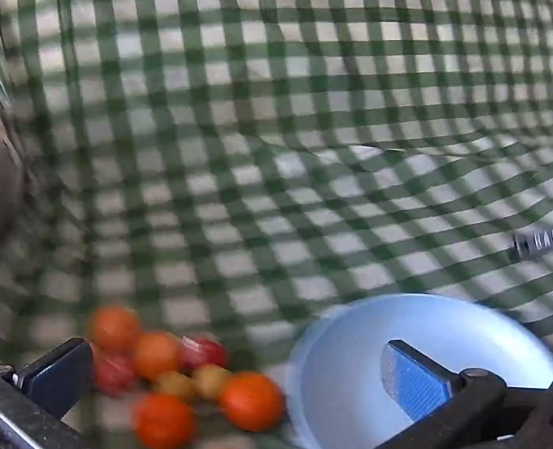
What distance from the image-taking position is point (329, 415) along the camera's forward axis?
0.29 metres

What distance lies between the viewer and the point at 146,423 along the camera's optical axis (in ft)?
0.86

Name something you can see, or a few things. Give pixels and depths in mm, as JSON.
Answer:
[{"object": "green-and-white checked cloth", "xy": [253, 91], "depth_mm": 647}]

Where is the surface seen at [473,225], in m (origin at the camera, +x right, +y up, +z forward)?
(0.259, -0.001, 0.541)

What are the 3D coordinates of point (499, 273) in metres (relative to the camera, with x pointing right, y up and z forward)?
(0.255, -0.054, 0.458)

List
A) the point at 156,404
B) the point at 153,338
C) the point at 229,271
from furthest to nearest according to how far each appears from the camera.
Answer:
the point at 229,271
the point at 153,338
the point at 156,404

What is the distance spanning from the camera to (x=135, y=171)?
596 millimetres

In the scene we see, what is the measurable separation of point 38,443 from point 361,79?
0.71 meters

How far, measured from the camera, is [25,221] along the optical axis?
0.48 m

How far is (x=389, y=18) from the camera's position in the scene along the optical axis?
2.265ft

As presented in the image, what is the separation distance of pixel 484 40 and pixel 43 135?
80.2 cm

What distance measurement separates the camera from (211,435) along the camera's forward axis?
11.25 inches

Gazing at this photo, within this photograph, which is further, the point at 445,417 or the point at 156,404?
the point at 156,404

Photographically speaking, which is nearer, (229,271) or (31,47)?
(229,271)

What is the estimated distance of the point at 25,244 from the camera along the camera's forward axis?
0.44 meters

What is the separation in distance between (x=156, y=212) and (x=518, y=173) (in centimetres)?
54.1

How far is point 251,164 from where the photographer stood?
2.037 ft

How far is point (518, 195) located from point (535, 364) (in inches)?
13.64
